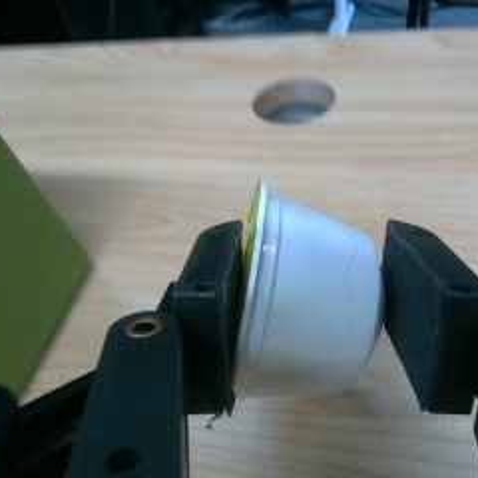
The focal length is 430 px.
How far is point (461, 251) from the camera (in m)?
0.172
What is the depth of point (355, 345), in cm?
8.1
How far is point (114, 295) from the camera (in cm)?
18.3
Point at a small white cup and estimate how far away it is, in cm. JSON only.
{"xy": [309, 329], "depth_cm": 7.8}
